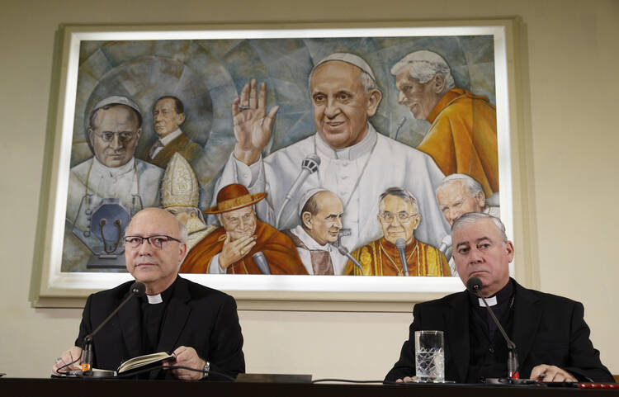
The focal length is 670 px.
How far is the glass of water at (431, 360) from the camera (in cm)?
236.3
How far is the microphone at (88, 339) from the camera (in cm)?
237.7
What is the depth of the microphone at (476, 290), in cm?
226.6
